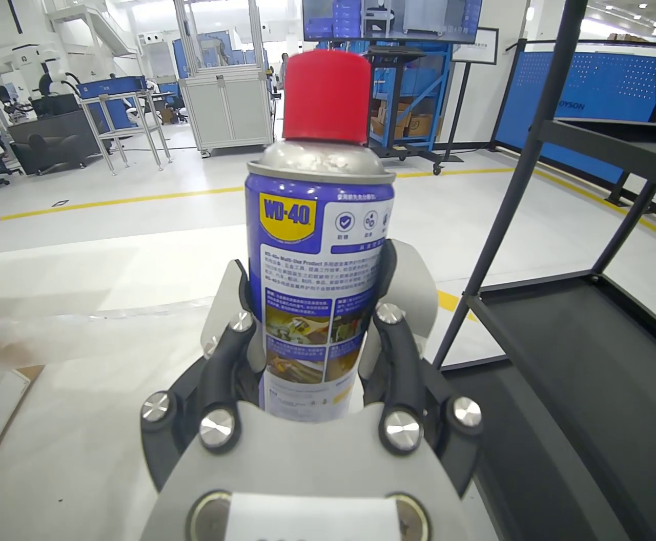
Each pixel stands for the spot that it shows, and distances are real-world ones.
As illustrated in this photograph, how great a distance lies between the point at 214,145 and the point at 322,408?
364.6cm

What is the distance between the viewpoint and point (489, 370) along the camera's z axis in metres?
0.745

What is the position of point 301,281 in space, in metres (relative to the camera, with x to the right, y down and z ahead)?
(-0.007, 0.008, 0.089)

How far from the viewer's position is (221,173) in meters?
2.500

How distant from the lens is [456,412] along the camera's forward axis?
64 mm

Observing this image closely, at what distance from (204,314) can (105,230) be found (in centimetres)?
202.9

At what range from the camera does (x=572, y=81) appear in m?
1.773

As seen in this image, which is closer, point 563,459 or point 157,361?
point 157,361

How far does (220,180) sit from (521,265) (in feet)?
8.063

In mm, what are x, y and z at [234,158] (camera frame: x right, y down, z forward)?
(-1033, -1192, 2911)

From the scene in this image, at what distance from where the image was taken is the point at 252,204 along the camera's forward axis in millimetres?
86

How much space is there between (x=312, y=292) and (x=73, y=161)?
4.401 meters

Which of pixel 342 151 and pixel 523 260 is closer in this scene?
pixel 342 151

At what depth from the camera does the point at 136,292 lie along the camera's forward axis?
276mm

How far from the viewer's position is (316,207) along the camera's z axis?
7.8 cm

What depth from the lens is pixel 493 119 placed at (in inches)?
105.24

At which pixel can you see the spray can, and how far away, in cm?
(319, 276), 8.8 cm

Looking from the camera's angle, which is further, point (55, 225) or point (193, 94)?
point (193, 94)
